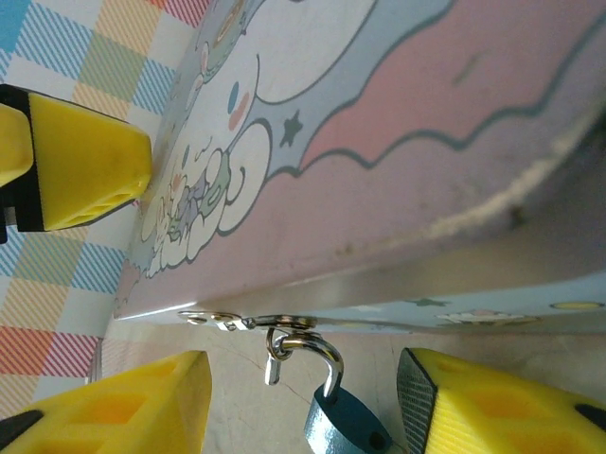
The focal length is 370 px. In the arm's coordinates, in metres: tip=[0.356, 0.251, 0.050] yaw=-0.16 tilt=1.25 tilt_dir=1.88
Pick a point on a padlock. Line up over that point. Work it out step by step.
Padlock: pixel (343, 427)
Spot straight below the gripper: (327, 371)
Offset right in the image ~ -0.006 m (as if seen from straight overhead; perspective puts the point's pixel right of the landing spot)
Offset up in the image ~ -0.012 m
Image right, in the arm's axes = (cos(yaw), sin(yaw)) = (cos(-0.16), sin(-0.16)) = (0.987, -0.159)
Image up, in the arm's axes = (-sin(yaw), cos(yaw)) = (0.159, 0.987)
Move = offset right * image right + offset up * image up = -0.006 * (0.987, -0.159) + (-0.012) * (0.159, 0.987) = (-0.008, -0.011) m
Goal = tip + move = (0.356, 0.251) + (-0.008, -0.011) = (0.348, 0.240) m
Length of the move = sqrt((-0.008)**2 + (-0.011)**2) = 0.014 m
Lined up to begin with (within 0.02 m)? 0.014 < 0.02, so yes
